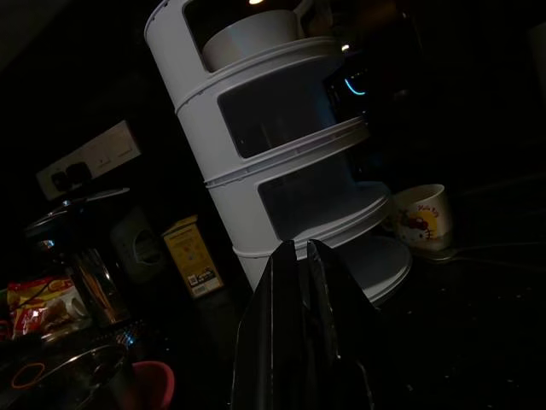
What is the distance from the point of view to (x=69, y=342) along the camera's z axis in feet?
2.163

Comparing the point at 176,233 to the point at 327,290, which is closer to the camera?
the point at 327,290

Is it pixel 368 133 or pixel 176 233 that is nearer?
pixel 368 133

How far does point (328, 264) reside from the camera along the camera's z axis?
8.5cm

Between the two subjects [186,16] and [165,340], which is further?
[165,340]

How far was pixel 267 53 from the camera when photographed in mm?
374

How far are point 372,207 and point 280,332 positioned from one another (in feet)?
1.213

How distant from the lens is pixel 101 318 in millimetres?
601

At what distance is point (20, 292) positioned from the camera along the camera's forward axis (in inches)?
29.64

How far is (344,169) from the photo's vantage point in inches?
22.46

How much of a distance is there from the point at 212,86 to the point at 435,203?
0.337 m

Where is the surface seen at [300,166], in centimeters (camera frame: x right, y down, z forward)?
(3.4, -3.6, 39.2)

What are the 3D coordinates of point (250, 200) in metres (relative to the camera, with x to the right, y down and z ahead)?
(-0.024, 0.002, 0.414)

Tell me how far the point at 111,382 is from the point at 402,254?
1.280 ft

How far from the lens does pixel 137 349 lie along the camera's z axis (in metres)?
0.541

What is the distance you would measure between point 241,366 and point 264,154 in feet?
1.108

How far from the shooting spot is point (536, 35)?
0.388 metres

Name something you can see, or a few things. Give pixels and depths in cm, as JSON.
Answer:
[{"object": "white mug", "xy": [421, 217], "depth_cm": 48.3}]
